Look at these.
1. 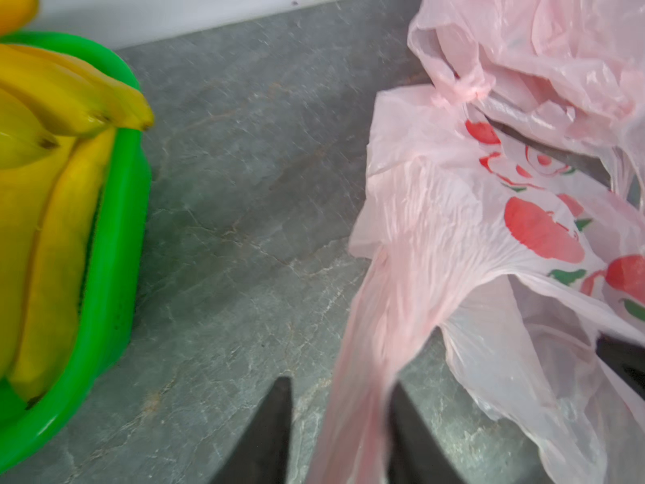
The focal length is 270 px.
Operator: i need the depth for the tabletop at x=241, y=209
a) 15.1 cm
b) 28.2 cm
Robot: b) 28.2 cm
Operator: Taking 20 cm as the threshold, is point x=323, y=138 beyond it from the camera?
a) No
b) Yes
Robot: b) Yes
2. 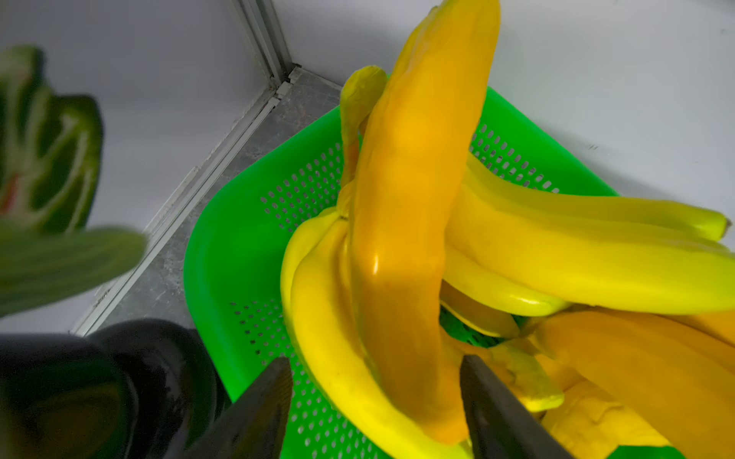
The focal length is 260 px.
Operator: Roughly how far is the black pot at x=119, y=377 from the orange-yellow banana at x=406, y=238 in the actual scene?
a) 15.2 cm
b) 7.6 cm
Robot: a) 15.2 cm
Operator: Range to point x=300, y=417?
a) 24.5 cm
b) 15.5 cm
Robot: b) 15.5 cm
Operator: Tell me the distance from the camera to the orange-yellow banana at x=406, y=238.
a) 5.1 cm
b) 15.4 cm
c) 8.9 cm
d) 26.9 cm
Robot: c) 8.9 cm
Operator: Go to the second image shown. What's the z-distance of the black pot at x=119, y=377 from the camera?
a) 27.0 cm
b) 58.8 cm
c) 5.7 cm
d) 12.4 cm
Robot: d) 12.4 cm
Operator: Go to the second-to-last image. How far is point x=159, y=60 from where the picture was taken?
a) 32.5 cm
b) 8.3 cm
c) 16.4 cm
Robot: a) 32.5 cm
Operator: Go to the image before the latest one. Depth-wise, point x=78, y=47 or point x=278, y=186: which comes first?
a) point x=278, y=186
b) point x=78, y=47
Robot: b) point x=78, y=47
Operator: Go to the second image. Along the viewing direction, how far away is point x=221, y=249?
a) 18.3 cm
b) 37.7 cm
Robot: a) 18.3 cm
